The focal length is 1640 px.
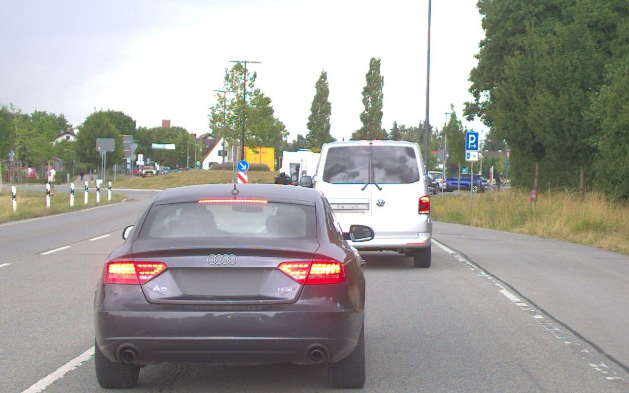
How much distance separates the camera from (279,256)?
1031 centimetres

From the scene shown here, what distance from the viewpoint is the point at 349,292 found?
1038 cm

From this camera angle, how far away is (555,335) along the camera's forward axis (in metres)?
15.0

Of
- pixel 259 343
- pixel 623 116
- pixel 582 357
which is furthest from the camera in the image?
pixel 623 116

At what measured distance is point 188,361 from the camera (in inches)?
403

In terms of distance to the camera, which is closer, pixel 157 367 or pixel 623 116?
pixel 157 367

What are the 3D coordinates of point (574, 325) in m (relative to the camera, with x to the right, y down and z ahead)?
(2.56, 1.26, 16.09)

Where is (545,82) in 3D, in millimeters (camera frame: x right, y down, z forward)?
(9289, -4543, 65456)

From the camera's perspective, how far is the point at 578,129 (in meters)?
59.2

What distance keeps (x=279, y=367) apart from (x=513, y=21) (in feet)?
231

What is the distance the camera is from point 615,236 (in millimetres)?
38696

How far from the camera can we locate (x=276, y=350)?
1022 cm

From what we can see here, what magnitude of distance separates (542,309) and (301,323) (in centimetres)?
827

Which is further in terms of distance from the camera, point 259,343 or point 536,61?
point 536,61

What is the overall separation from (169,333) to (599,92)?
50254 mm

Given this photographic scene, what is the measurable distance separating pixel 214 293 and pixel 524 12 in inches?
2775

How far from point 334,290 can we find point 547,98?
182ft

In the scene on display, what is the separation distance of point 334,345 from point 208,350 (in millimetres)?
781

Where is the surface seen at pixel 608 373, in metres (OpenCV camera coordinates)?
(2.21, 1.32, 12.24)

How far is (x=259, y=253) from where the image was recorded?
33.2 feet

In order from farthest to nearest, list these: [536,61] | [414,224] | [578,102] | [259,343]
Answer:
[536,61] → [578,102] → [414,224] → [259,343]

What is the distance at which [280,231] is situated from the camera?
10.6m

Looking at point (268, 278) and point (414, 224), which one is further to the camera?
point (414, 224)
